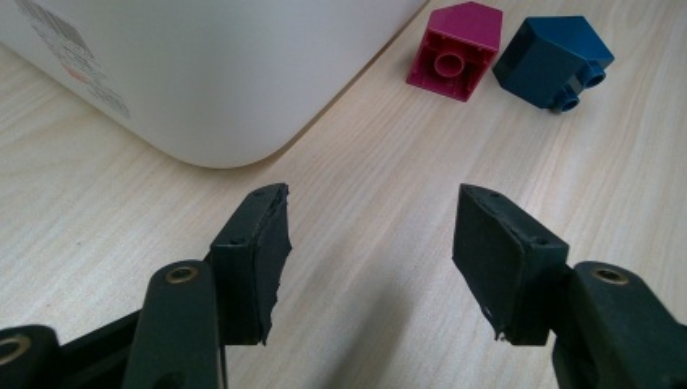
Distance of the dark blue brick seen at [553, 62] from the lens? -> 16.1 cm
Depth of the magenta brick seen at [454, 49] from the viewer? -> 15.2 cm
Which is nearer in depth, pixel [593, 235] or pixel [435, 76]? -> Pixel [593, 235]
What is the true 3D distance from pixel [593, 235] to pixel [490, 360]? -> 7.4 cm
How much farther from the viewer is pixel [245, 175] than pixel [135, 119]? -> 3.1 cm
Compared with pixel [490, 360], is pixel [486, 221] closer to the camera? -> Yes
camera to pixel [405, 138] distance pls -> 15.8 cm
